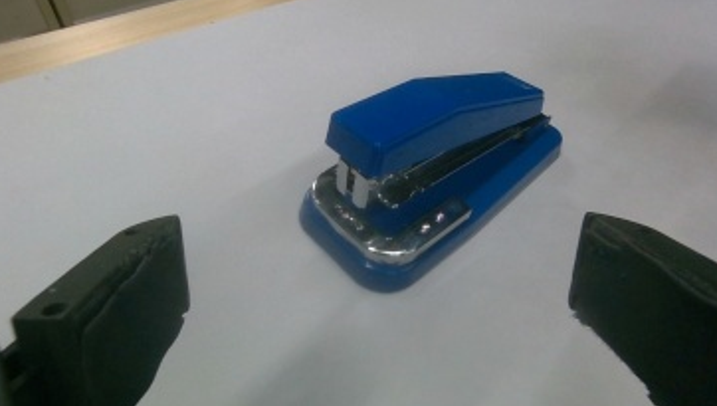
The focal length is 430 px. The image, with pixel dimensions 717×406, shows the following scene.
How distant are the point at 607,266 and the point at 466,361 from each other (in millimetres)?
72

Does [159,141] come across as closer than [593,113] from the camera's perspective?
Yes

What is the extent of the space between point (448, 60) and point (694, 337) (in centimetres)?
24.0

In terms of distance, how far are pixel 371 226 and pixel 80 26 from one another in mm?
314

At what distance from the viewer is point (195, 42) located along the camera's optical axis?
0.896 ft

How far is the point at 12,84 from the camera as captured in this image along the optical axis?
0.749 feet

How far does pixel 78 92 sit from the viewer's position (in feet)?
0.748

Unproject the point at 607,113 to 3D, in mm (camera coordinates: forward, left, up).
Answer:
(251, -141, 51)

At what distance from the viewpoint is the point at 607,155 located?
8.88 inches

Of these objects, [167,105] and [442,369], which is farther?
[167,105]

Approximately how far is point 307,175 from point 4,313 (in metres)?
0.125

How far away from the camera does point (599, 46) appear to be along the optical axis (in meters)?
0.309

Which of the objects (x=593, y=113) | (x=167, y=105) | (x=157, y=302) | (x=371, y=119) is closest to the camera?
(x=157, y=302)

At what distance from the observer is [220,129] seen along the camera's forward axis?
0.215 metres

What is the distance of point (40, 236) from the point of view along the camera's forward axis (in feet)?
0.529

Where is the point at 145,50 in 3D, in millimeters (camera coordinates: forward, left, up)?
(262, 134, 96)

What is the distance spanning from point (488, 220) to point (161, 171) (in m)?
0.148

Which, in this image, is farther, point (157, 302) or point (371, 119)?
point (371, 119)

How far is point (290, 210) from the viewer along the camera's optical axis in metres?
0.182

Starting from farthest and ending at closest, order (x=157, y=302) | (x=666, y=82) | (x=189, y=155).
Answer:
(x=666, y=82) > (x=189, y=155) > (x=157, y=302)

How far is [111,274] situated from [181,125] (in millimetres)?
165

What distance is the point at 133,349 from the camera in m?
0.069

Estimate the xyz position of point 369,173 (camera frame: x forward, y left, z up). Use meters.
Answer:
(0.133, -0.003, 0.009)
